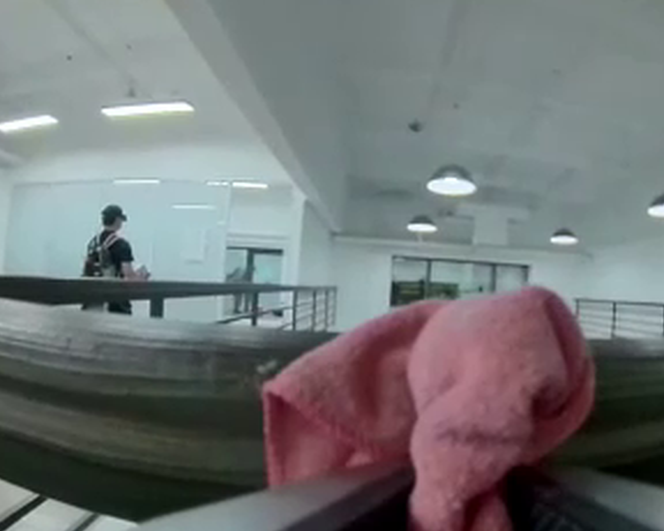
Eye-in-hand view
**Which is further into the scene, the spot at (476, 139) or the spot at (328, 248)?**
The spot at (328, 248).

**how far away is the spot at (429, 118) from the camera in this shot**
4.63 meters, roughly.

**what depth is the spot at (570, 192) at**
5.81 meters, roughly.

